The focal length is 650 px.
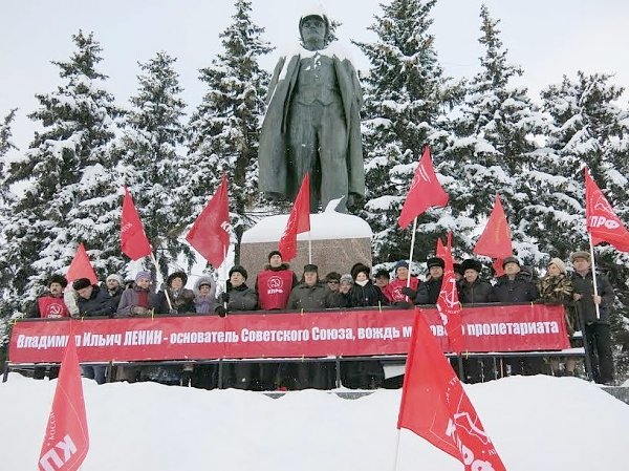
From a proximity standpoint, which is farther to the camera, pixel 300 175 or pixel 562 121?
pixel 562 121

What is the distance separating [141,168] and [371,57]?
349 inches

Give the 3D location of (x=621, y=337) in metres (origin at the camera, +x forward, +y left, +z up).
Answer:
(18.97, -8.92, -2.96)

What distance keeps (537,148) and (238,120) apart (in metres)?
9.60

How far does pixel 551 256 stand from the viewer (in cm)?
1961

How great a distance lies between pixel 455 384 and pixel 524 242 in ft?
51.5

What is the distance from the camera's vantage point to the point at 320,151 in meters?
9.41

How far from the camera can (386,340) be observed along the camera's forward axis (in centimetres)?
650

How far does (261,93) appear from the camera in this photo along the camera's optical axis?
69.3ft

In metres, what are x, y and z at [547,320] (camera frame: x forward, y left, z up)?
(6.40, -2.29, -0.83)

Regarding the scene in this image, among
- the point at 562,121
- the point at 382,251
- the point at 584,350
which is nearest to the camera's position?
the point at 584,350

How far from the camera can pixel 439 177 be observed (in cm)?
1770

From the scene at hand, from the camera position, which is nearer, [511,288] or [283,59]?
[511,288]

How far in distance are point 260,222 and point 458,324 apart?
146 inches

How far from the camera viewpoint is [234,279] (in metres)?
7.42

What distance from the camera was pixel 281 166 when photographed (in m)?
9.55

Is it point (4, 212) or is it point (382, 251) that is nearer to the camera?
point (382, 251)

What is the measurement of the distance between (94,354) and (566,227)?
15627 mm

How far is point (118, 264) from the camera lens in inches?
787

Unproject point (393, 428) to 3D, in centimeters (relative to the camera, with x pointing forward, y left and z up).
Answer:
(530, -64, -157)

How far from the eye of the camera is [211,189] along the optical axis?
66.5 feet

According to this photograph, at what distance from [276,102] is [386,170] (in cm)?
967

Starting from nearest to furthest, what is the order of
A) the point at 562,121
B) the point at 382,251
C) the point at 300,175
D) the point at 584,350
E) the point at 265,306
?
1. the point at 584,350
2. the point at 265,306
3. the point at 300,175
4. the point at 382,251
5. the point at 562,121
